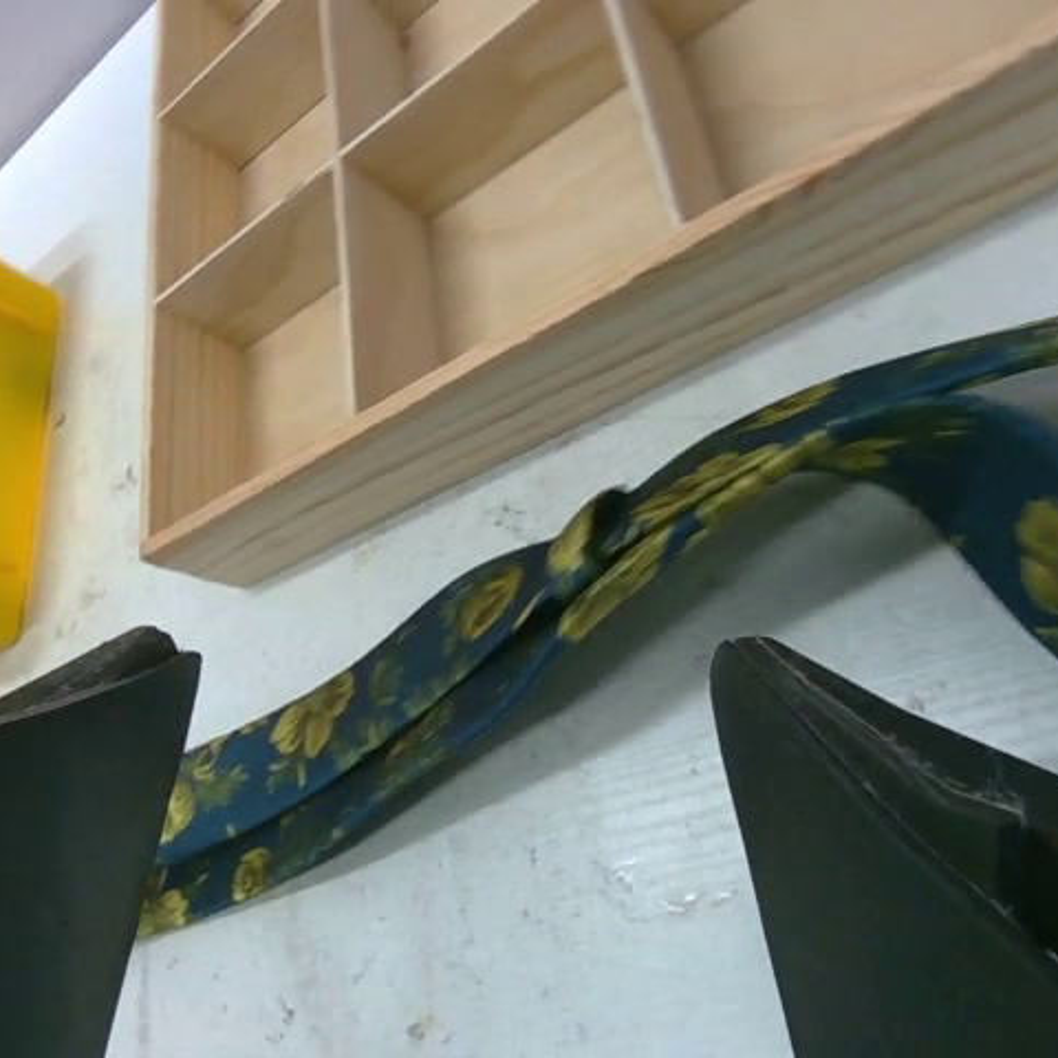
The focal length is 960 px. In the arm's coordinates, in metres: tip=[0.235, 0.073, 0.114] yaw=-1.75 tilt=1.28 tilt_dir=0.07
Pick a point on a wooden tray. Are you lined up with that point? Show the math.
Wooden tray: pixel (510, 199)
Going straight down, the gripper lands at: (758, 716)
Error right in the picture ≈ -0.074 m
Error up in the picture ≈ 0.188 m
Picture right, in the arm's axes = (cos(yaw), sin(yaw)) = (cos(-1.75), sin(-1.75)) = (-0.178, -0.984)
Picture up, in the arm's axes = (-sin(yaw), cos(yaw)) = (0.984, -0.178)
Move = error right * picture right + error up * picture up = -0.074 * (-0.178, -0.984) + 0.188 * (0.984, -0.178) = (0.198, 0.039) m
Target = tip + move = (0.235, 0.073) + (0.198, 0.039) = (0.433, 0.112) m
Length of the move = sqrt(0.198^2 + 0.039^2) = 0.202 m
Lined up (within 0.02 m)? 0.202 >= 0.02, so no
